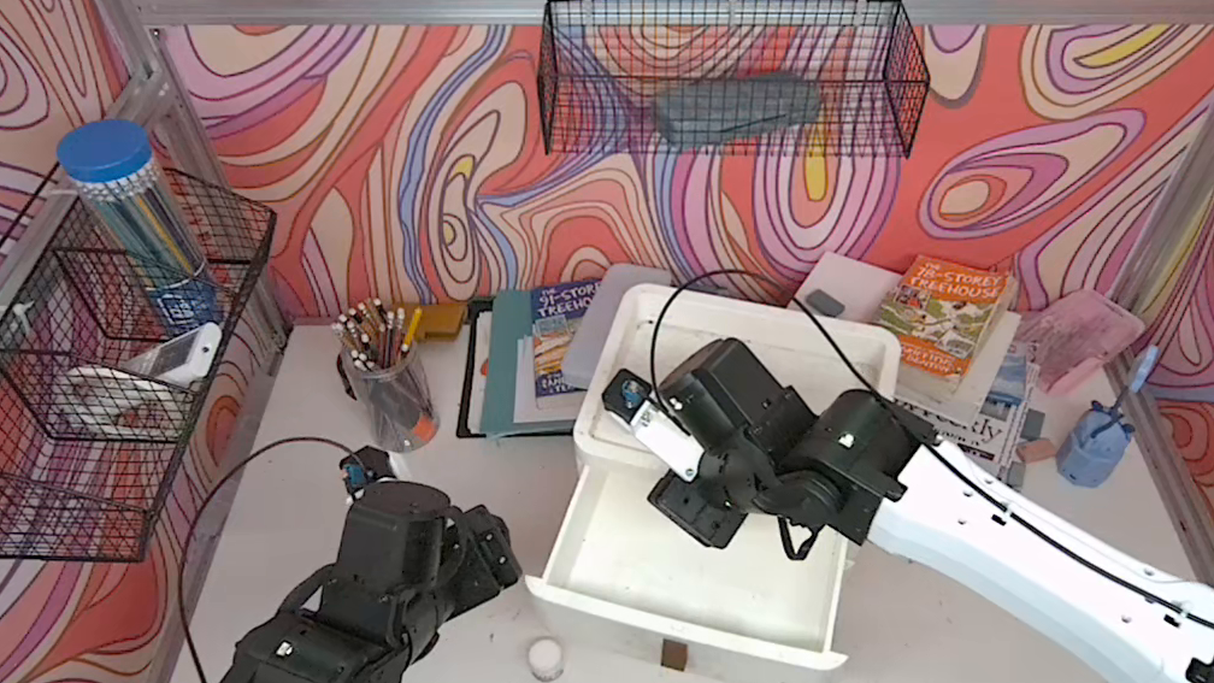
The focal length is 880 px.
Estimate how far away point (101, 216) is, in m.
0.739
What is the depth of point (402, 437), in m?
1.079
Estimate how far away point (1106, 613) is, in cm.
46.2
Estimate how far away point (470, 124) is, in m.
1.044
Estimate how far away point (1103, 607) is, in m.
0.464
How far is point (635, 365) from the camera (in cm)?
85.8
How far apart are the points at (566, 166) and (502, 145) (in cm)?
8.1
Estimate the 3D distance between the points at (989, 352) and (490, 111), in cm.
65.3
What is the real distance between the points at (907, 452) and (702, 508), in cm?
20.2
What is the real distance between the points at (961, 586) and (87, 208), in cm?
73.6
